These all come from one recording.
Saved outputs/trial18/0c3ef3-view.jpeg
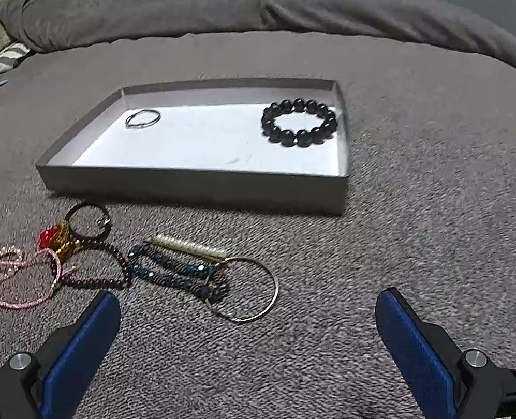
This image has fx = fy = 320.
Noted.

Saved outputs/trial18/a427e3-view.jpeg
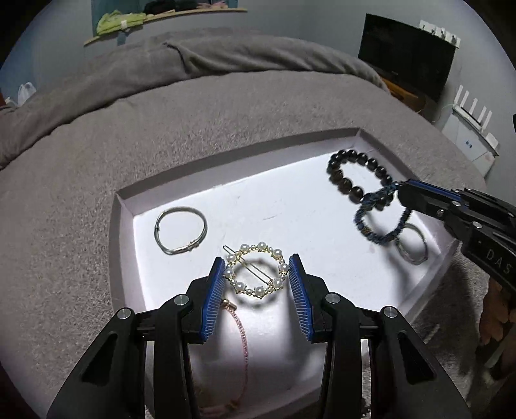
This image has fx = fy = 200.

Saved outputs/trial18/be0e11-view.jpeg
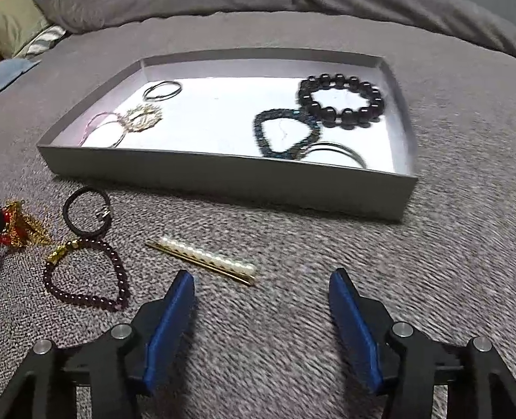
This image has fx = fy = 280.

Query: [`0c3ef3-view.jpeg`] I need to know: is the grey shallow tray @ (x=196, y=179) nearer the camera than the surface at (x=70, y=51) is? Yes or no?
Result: yes
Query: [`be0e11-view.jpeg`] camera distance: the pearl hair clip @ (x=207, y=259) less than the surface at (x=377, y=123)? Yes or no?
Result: yes
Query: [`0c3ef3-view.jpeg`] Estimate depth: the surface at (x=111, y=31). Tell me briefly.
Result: The surface at (x=111, y=31) sits 77.9 centimeters from the camera.
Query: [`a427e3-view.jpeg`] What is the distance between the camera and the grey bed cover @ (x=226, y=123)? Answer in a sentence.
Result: The camera is separated from the grey bed cover @ (x=226, y=123) by 26.7 centimeters.
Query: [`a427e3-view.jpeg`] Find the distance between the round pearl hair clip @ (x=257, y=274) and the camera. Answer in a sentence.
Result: The round pearl hair clip @ (x=257, y=274) has a depth from the camera of 14.2 centimeters.
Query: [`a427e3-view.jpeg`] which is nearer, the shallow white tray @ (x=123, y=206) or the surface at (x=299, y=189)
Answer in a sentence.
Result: Looking at the shallow white tray @ (x=123, y=206) and the surface at (x=299, y=189), what sits nearer the lens is the shallow white tray @ (x=123, y=206).
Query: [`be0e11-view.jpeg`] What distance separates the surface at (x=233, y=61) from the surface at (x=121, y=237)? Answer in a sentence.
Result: The distance from the surface at (x=233, y=61) to the surface at (x=121, y=237) is 23.2 centimeters.
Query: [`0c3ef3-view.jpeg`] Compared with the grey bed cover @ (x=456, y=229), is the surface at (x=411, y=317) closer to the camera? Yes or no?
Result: yes
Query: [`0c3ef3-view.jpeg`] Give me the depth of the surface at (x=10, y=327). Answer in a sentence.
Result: From where the picture was taken, the surface at (x=10, y=327) is about 16.9 centimeters away.
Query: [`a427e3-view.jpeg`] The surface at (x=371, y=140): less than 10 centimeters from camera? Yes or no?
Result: no
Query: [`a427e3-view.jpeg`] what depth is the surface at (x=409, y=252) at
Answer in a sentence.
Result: Relative to the camera, the surface at (x=409, y=252) sits at a depth of 15.2 centimeters.
